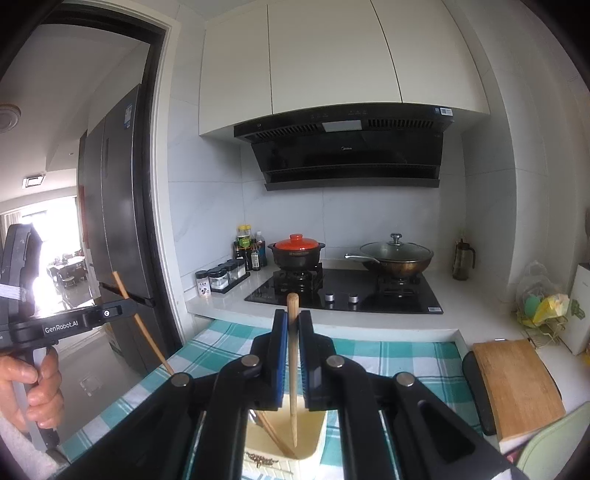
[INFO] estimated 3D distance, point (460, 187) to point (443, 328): 78.4 cm
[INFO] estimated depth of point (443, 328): 55.8 cm
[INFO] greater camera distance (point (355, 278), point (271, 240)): Point (271, 240)
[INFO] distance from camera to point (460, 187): 89.7 cm
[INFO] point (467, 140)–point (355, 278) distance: 92.5 cm
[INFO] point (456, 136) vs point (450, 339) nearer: Point (450, 339)
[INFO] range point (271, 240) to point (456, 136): 122.3 cm
